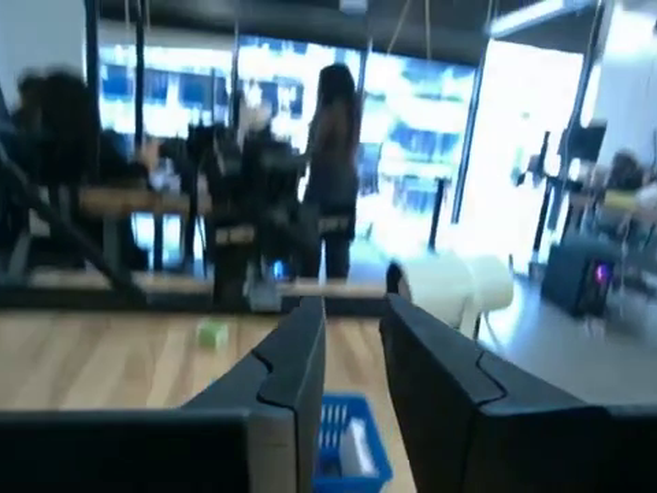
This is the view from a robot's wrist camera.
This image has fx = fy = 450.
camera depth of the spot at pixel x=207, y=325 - 624 millimetres.
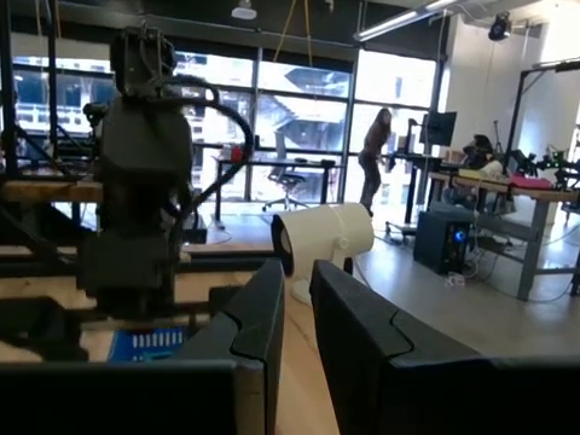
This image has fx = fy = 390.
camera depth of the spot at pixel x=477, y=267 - 3415 millimetres.
